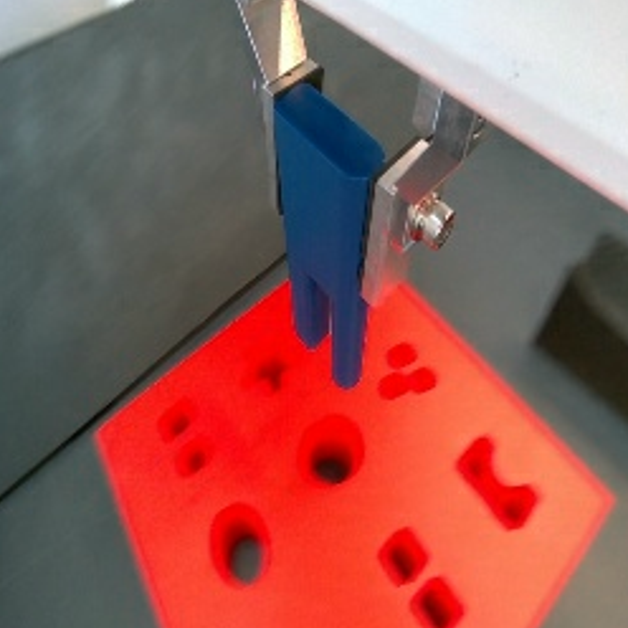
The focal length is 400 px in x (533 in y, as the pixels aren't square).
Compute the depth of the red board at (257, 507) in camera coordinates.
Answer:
0.236 metres.
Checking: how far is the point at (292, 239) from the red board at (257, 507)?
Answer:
0.137 metres.
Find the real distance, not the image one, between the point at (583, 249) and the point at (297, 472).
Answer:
0.343 metres.
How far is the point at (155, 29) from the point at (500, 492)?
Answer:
0.379 metres.
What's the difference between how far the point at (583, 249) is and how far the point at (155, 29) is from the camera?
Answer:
0.061 metres.
